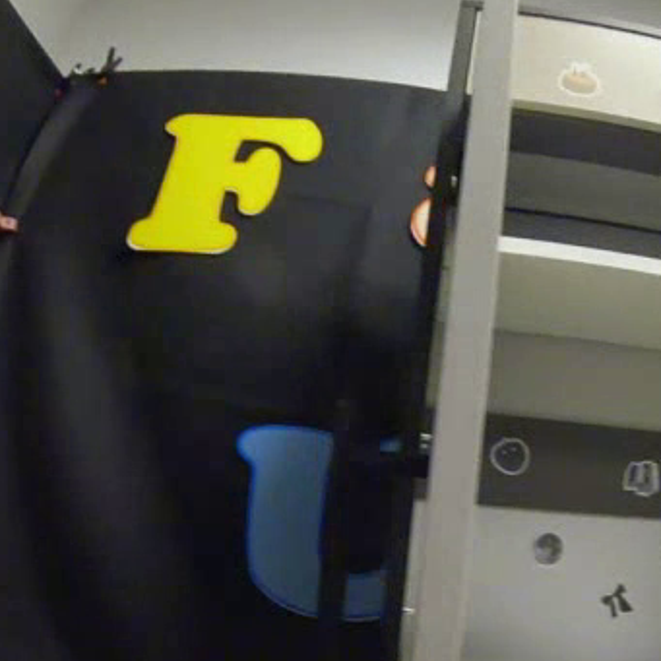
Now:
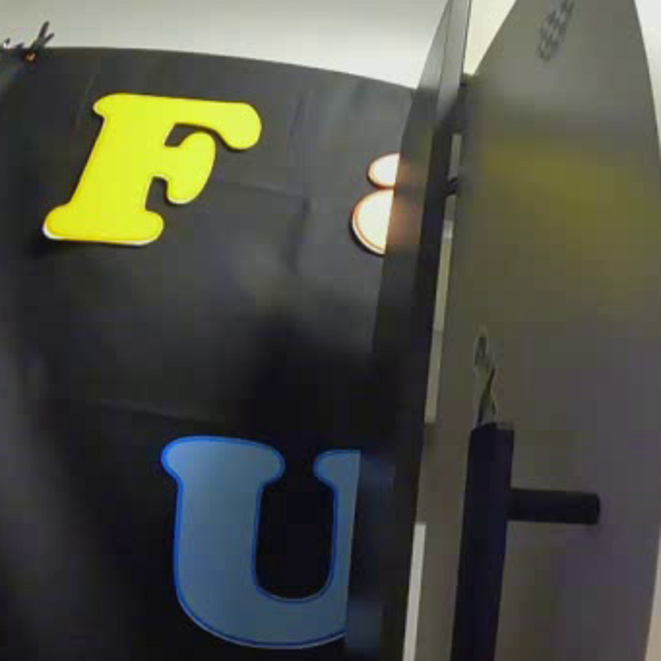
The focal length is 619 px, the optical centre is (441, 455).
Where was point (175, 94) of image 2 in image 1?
[240, 112]
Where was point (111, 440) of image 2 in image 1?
[194, 429]
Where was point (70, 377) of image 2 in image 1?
[155, 373]
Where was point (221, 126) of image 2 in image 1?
[285, 141]
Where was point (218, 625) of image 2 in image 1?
[285, 597]
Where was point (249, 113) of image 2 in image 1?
[309, 127]
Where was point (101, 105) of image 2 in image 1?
[173, 125]
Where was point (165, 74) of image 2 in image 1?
[229, 93]
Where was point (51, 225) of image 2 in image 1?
[134, 238]
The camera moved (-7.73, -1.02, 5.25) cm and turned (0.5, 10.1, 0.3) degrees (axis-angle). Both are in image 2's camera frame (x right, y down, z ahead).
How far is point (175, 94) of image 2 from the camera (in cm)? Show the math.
Match in image 1: (240, 112)
Lens distortion: too large to triangulate
Depth by eye ~ 73.4 cm
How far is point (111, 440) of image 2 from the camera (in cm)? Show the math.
Match in image 1: (194, 429)
Lens distortion: too large to triangulate
Depth by eye ~ 69.1 cm
